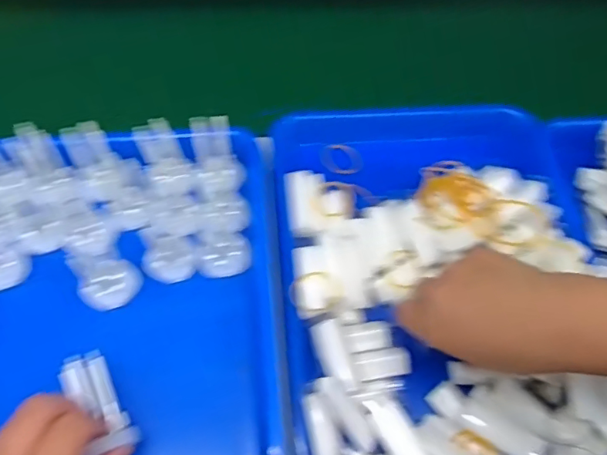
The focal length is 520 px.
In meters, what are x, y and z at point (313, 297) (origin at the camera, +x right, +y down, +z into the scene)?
(0.007, 0.054, 0.392)

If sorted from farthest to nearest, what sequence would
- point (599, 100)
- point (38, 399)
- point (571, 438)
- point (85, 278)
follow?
point (599, 100), point (85, 278), point (571, 438), point (38, 399)

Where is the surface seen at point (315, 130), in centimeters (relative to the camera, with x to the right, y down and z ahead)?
(1.0, -8.9, 48.0)

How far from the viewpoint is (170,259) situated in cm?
38.5

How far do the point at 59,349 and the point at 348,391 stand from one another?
0.727 ft

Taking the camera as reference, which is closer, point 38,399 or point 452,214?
point 38,399

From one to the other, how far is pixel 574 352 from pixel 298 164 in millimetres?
270

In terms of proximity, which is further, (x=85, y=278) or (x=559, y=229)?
(x=559, y=229)

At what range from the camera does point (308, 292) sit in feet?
1.291

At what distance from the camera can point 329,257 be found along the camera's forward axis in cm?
41.0

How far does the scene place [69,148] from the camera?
1.284 feet

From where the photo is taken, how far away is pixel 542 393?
37.1 centimetres

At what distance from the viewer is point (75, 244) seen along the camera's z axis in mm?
388

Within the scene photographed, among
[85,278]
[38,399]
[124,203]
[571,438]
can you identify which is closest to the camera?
[38,399]

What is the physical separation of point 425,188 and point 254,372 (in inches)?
8.04

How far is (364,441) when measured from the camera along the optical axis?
1.117 feet

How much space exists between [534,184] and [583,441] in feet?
0.689

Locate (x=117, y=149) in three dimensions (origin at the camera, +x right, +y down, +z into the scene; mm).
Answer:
(-143, -60, 399)

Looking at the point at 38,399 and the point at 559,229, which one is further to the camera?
the point at 559,229

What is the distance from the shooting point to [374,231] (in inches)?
16.87

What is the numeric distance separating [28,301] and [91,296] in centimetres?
5.5

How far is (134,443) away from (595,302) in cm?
28.4

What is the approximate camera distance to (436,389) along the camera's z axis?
373 mm
